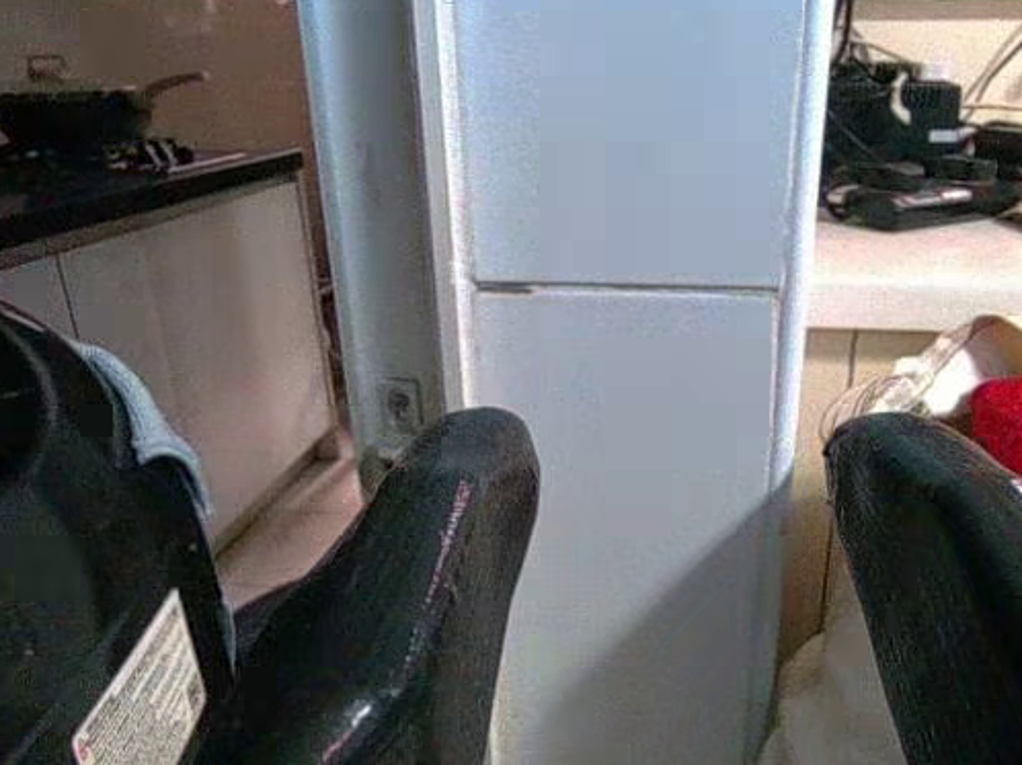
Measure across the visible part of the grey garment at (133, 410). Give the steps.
Real size ≈ 7.5 cm
Endpoints: (83, 342), (209, 514)
Size in pixels = √((209 − 83)² + (514 − 342)²) = 213 px
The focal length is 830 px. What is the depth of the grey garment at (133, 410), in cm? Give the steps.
Depth = focal length × real size / size in pixels = 830 × 7.5 / 213 = 29.2 cm
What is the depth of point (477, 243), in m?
0.333
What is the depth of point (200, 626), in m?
0.303
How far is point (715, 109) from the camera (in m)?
0.309
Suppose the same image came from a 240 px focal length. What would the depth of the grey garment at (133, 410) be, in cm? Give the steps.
Depth = focal length × real size / size in pixels = 240 × 7.5 / 213 = 8.5 cm
